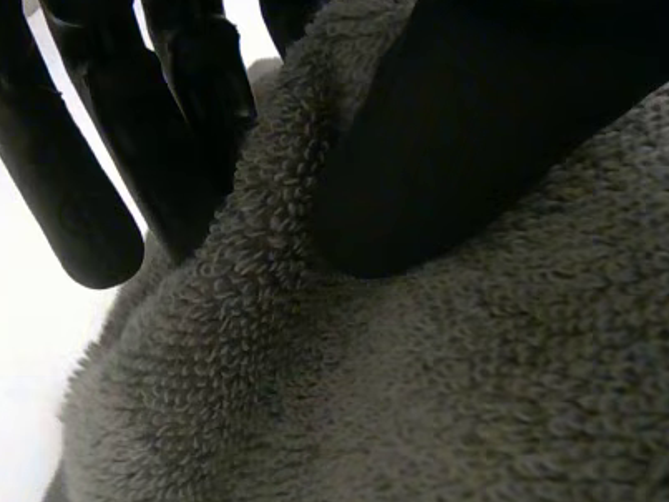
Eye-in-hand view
(1) How far does the spot at (43, 401) lie from the point of view of this shot? I need it in inches.
Solution: ~10.6 inches.
(2) Determine the distance from the spot at (43, 401) to the spot at (48, 253). I need it in inches.
Solution: ~4.0 inches.
(3) Compute the depth of the spot at (48, 253) in camera coordinates. I need it in inches.
Solution: ~13.5 inches.
(4) Please compute the straight-line distance between the spot at (48, 288) and the spot at (12, 305). I need it in inches.
Solution: ~1.0 inches.
(5) Range to the spot at (48, 288)? I need it in inches.
Solution: ~12.6 inches.
(6) camera to the spot at (12, 305) distance pls
I need it in inches.
Solution: ~12.9 inches.
